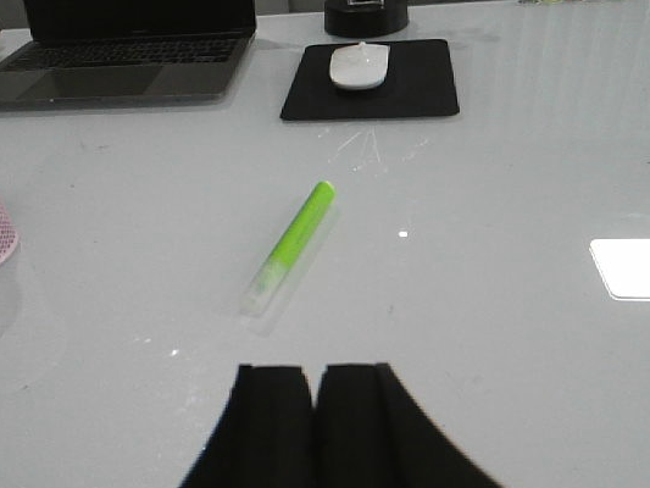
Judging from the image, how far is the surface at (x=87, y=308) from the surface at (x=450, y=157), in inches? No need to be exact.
12 in
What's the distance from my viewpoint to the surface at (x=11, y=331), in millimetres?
350 mm
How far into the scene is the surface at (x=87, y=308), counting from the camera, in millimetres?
363 mm
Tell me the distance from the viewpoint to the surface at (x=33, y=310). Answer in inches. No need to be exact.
14 in
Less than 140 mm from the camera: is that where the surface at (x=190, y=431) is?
no
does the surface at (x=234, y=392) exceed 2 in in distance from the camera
yes
